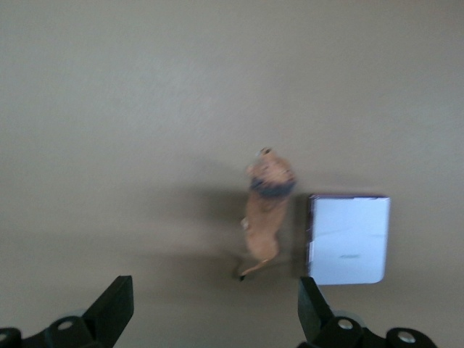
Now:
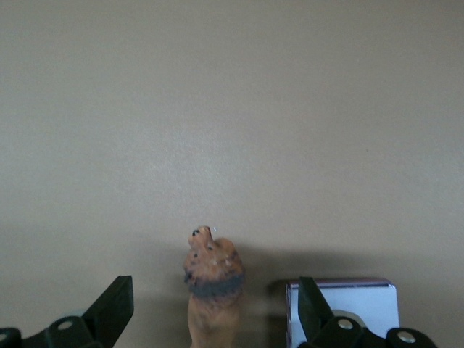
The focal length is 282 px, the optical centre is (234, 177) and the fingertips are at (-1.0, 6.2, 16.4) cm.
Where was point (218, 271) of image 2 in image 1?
[285, 178]
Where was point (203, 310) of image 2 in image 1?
[265, 207]
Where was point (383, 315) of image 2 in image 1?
[374, 219]
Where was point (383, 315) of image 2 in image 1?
[375, 218]
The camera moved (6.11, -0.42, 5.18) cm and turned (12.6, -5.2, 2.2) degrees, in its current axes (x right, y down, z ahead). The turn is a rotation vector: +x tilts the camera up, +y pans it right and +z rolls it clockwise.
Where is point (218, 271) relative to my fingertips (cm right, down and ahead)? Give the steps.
Match in image 1: (285, 178)
Lens distortion: small
Corrected for the turn = (285, 178) rotated by (-12.6, 5.2, -2.2) degrees = (315, 239)
Disparity in x = 315 − 218 = 97 px
Pixels from centre = 315 − 234 = 81 px
Depth = (focal length × move right − pixels from centre × move ahead) ÷ disparity = (282 × 6.11 − 81 × 5.18) ÷ 97 = (1723.02 − 419.58) ÷ 97 = 1303.44 ÷ 97 = 13.4 cm
Right of the camera = (x − centre x) × depth ÷ focal length = (218 − 234) × 13.4 ÷ 282 = -0.8 cm
Down from the camera = (y − centre y) × depth ÷ focal length = (271 − 177) × 13.4 ÷ 282 = 4.5 cm
Offset = (right, down, depth) − fingertips = (-0.8, 4.5, 13.4) − (-1.0, 6.2, 16.4) = (0.2, -1.7, -3.0) cm
Between the fingers? no
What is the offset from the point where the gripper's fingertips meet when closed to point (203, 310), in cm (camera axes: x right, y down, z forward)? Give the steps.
Match in image 1: (265, 207)
Lens distortion: small
Corrected for the turn = (265, 207) rotated by (-12.6, 5.2, -2.2) degrees = (296, 271)
Disparity in x = 296 − 203 = 93 px
Pixels from centre = 296 − 234 = 62 px
Depth = (focal length × move right − pixels from centre × move ahead) ÷ disparity = (282 × 6.11 − 62 × 5.18) ÷ 93 = (1723.02 − 321.16) ÷ 93 = 1401.86 ÷ 93 = 15.1 cm
Right of the camera = (x − centre x) × depth ÷ focal length = (203 − 234) × 15.1 ÷ 282 = -1.7 cm
Down from the camera = (y − centre y) × depth ÷ focal length = (310 − 177) × 15.1 ÷ 282 = 7.1 cm
Offset = (right, down, depth) − fingertips = (-1.7, 7.1, 15.1) − (-1.0, 6.2, 16.4) = (-0.7, 0.9, -1.3) cm
Between the fingers? yes
